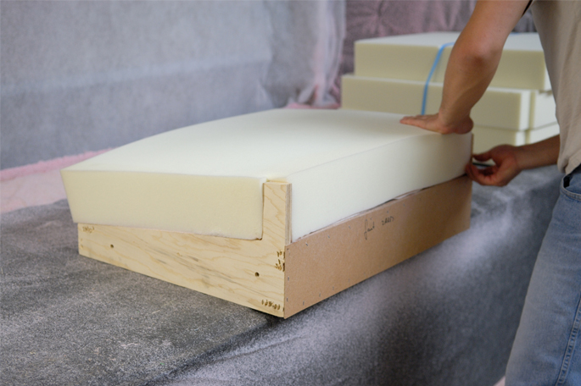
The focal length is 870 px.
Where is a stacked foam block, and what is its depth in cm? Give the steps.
Pixel: (428, 57)
Edge pixels: (343, 76), (554, 103)
Size in the image = √((554 - 343)² + (103 - 76)²) = 213 px
Real size ≈ 63.5 cm
Distance = focal length × real size / size in the image = 870 × 63.5 / 213 = 259.4 cm
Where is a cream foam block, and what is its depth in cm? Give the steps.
Pixel: (254, 157)
Edge pixels: (68, 194), (468, 150)
Size in the image = √((468 - 68)² + (194 - 150)²) = 402 px
Real size ≈ 81.9 cm
Distance = focal length × real size / size in the image = 870 × 81.9 / 402 = 177.2 cm
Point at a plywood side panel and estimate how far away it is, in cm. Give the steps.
Pixel: (206, 256)
Edge pixels: (79, 250), (282, 259)
Size in the image = √((282 - 79)² + (259 - 250)²) = 203 px
Real size ≈ 40.3 cm
Distance = focal length × real size / size in the image = 870 × 40.3 / 203 = 172.7 cm
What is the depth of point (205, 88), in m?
3.00
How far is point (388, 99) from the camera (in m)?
2.76
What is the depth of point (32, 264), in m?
1.90
